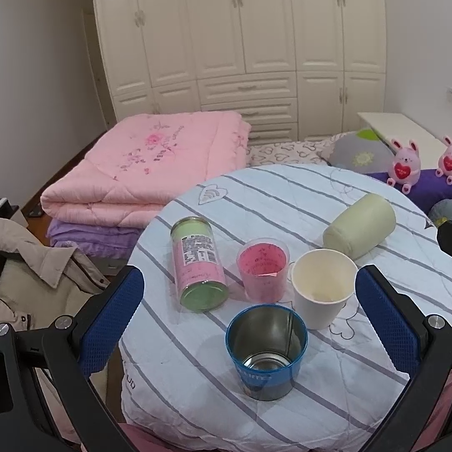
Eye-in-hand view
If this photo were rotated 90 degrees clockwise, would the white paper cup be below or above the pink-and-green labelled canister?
Below.
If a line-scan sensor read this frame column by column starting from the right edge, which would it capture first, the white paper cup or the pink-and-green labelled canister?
The white paper cup.
